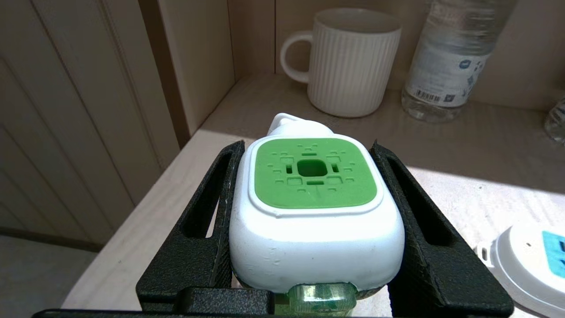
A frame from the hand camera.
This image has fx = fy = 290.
> Does point [52, 149] fall at a range of less than 30 centimetres from the camera?
no
> Report the depth value at point [525, 159]. Round it. Tell me briefly.
Approximately 28 centimetres.
> Estimate depth: the translucent green liquid bottle seen at [321, 299]. Round it. Tell me briefly.
Depth: 7 centimetres.
